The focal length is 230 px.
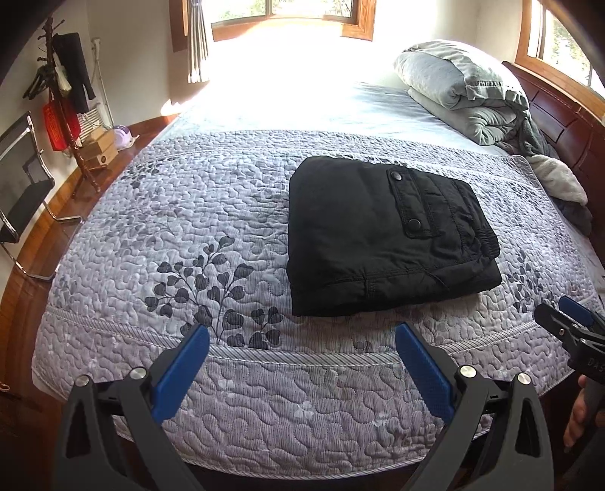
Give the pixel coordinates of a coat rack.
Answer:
(57,109)

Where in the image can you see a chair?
[22, 196]

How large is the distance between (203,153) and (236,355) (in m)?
0.46

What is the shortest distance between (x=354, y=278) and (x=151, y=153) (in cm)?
62.2

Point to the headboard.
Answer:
[567, 128]

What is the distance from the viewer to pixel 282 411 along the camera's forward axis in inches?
7.85

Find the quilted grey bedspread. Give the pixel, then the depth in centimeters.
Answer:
(159,211), 35.6 centimeters

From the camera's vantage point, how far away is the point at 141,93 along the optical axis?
4.924 ft

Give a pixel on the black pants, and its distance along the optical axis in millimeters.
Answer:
(378, 238), 258 millimeters

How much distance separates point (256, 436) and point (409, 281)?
22.5 cm

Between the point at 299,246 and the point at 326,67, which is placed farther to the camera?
the point at 326,67

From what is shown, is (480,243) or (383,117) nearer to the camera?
(480,243)

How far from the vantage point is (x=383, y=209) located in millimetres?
275

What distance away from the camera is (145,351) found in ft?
0.72

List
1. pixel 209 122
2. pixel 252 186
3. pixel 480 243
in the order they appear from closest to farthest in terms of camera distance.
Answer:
1. pixel 480 243
2. pixel 252 186
3. pixel 209 122

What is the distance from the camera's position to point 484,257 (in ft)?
0.81

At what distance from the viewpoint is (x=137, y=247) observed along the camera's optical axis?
305mm

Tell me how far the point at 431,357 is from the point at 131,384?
115 millimetres

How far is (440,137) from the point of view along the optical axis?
66.3cm

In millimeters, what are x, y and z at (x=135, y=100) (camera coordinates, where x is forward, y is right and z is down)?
(1534, -1771, -1669)

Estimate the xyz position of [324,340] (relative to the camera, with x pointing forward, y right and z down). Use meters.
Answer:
(0.248, 0.025, 0.093)

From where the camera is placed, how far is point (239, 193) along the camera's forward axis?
38.6 centimetres
